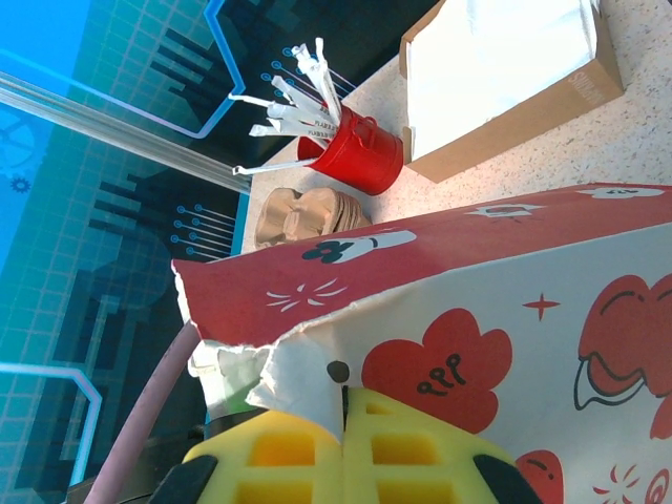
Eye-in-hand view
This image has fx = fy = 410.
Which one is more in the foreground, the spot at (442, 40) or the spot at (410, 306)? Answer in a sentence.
Of the spot at (442, 40) and the spot at (410, 306), the lower depth value goes to the spot at (410, 306).

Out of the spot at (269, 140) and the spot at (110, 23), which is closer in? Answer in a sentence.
Depth-wise, of the spot at (269, 140) and the spot at (110, 23), the nearer is the spot at (110, 23).

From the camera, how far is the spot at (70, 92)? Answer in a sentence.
The z-distance from the camera to the spot at (70, 92) is 80.9 cm.

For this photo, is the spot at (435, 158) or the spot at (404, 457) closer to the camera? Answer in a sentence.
Of the spot at (435, 158) and the spot at (404, 457), the lower depth value goes to the spot at (404, 457).

